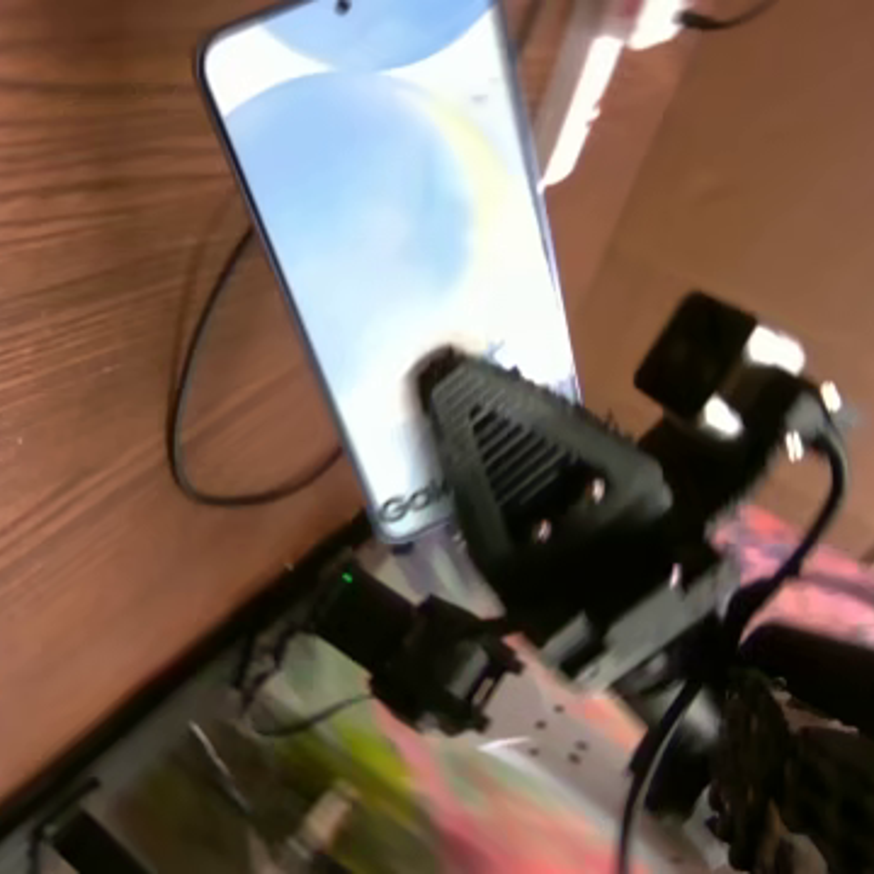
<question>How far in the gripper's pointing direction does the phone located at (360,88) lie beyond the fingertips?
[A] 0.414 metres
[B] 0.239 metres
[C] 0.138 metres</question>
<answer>[C]</answer>
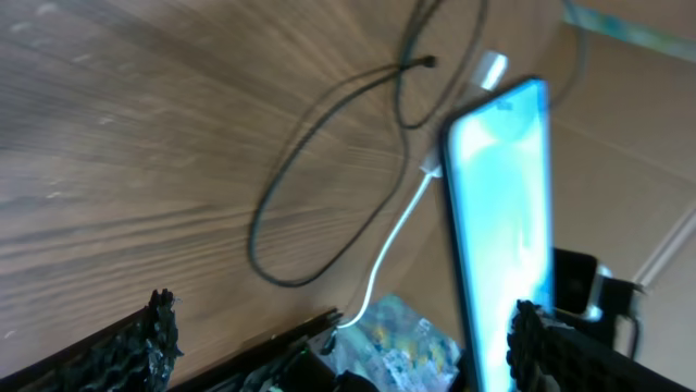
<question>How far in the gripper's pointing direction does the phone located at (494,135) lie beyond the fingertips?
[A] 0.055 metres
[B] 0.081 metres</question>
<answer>[A]</answer>
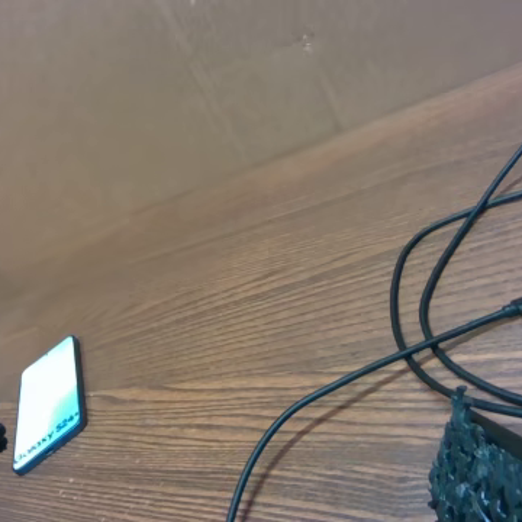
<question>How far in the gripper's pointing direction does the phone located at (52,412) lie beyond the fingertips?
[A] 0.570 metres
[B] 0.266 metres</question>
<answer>[B]</answer>
